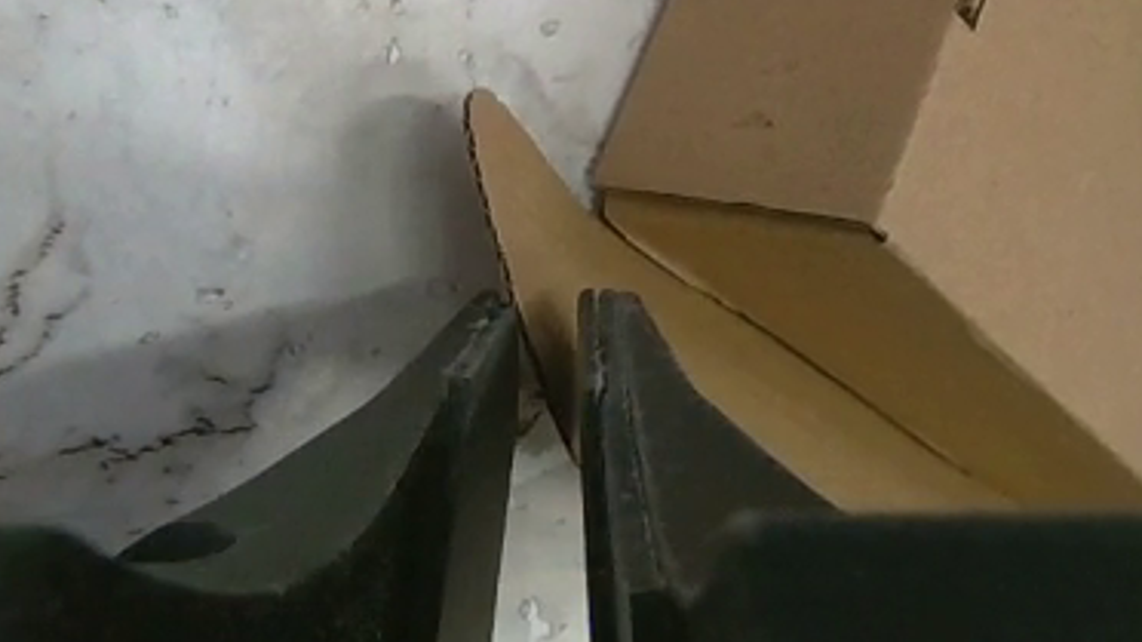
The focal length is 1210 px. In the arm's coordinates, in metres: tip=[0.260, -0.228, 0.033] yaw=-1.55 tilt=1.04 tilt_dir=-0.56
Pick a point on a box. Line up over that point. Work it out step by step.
Box: at (953, 130)
Spot straight below the gripper: (438, 296)
Error right in the image ~ 0.040 m
Error up in the image ~ 0.023 m
Image right, in the arm's axes = (cos(yaw), sin(yaw)) = (cos(-1.55), sin(-1.55)) = (0.021, -1.000)
Image up, in the arm's axes = (-sin(yaw), cos(yaw)) = (1.000, 0.021)
Move = error right * image right + error up * image up = 0.040 * (0.021, -1.000) + 0.023 * (1.000, 0.021) = (0.024, -0.040) m
Goal = tip + move = (0.260, -0.228) + (0.024, -0.040) = (0.284, -0.268) m
Distance to move = sqrt(0.024**2 + (-0.040)**2) = 0.047 m
Lined up before the move (within 0.02 m)? 0.047 >= 0.02, so no
